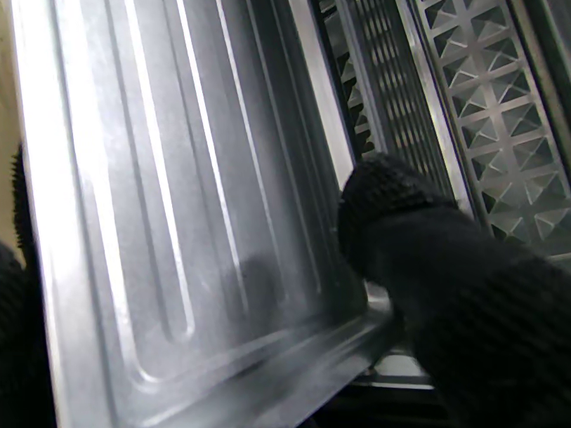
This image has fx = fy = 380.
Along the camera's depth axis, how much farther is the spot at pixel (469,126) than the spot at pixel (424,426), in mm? Approx. 156 mm.
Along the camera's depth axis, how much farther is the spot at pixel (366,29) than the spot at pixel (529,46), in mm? Approx. 59 mm.
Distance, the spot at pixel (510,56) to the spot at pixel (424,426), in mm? Approx. 222 mm.
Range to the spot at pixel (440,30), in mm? Approx. 270 mm.
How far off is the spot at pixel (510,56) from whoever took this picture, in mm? Approx. 249 mm.
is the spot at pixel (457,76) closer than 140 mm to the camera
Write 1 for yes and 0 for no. 0
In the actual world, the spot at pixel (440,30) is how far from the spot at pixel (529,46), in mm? Approx. 54 mm.
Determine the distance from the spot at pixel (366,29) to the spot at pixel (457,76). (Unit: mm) Approx. 73 mm.
